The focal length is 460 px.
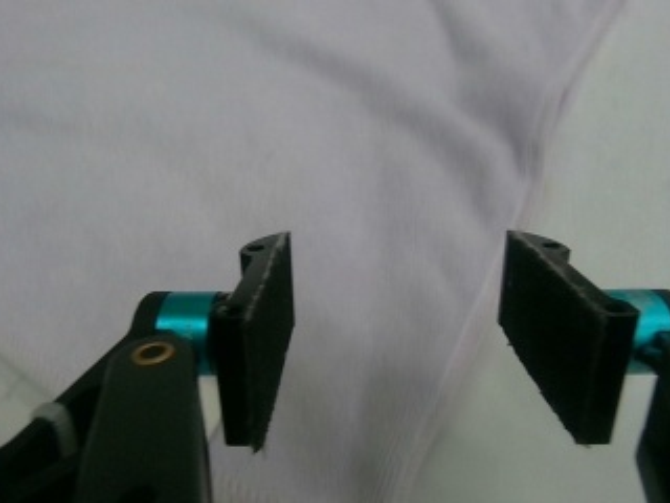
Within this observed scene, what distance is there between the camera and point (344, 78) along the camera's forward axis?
243 mm

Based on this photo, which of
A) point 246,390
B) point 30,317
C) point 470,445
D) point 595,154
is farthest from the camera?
point 595,154

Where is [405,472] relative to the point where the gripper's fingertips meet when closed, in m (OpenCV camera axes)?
(0.007, 0.053, 0.014)

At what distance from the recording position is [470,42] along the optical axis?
0.26 m

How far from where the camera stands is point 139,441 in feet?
0.17

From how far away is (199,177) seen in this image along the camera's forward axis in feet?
0.66

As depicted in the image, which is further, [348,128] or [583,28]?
[583,28]

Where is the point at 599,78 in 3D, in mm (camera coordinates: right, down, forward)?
(140, -91, 234)

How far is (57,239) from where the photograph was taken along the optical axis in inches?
7.27

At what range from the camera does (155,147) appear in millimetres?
215

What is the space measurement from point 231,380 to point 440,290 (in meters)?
0.10

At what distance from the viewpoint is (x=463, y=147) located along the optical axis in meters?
0.21

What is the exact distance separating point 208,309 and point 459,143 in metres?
0.16

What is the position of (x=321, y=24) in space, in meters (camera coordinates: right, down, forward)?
(-0.008, -0.139, 0.278)

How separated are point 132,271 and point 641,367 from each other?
0.531 ft

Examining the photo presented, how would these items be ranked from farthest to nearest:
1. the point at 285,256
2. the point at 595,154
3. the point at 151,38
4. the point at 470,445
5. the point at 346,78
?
the point at 151,38 → the point at 346,78 → the point at 595,154 → the point at 470,445 → the point at 285,256

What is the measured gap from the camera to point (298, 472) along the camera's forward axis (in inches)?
5.03

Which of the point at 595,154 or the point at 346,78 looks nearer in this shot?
the point at 595,154

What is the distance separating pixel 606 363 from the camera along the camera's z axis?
68 mm

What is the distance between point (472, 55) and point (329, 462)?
222mm

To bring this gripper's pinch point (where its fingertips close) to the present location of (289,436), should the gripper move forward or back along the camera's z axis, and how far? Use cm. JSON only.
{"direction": "forward", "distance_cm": 2.2}

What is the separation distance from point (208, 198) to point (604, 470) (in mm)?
169

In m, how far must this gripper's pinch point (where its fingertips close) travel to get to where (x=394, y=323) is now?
0.05

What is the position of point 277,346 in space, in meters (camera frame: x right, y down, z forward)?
(-0.011, 0.019, 0.090)

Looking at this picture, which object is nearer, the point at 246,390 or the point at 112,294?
the point at 246,390

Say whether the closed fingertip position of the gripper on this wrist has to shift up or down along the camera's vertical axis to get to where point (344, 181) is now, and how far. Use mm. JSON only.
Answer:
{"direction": "up", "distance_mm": 39}
